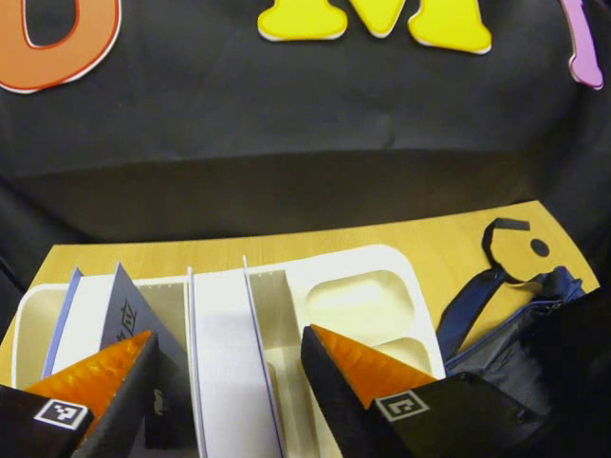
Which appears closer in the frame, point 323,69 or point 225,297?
point 225,297

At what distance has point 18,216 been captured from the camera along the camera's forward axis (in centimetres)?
39.9

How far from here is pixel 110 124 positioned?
31.7cm

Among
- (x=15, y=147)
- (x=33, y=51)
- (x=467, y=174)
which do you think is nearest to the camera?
(x=33, y=51)

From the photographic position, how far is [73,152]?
1.070ft

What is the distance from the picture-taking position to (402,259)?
23.1cm

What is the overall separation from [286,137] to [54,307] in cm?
34.6

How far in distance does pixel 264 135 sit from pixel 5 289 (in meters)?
0.74

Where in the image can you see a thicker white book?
(232, 382)

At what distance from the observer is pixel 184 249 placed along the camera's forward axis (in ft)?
1.52

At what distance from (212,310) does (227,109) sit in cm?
29.6

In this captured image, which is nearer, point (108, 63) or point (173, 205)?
point (108, 63)

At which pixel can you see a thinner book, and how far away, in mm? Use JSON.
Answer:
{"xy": [118, 325], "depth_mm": 135}

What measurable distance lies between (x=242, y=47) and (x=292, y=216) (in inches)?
11.43

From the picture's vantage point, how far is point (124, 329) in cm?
14.1

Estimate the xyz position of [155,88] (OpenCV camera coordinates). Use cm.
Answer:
(-17.6, -19.8, 30.2)

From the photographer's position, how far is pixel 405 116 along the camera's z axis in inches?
14.94

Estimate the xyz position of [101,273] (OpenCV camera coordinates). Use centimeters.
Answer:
(-32.2, 9.0, 40.6)

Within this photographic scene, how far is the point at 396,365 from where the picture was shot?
0.11 m
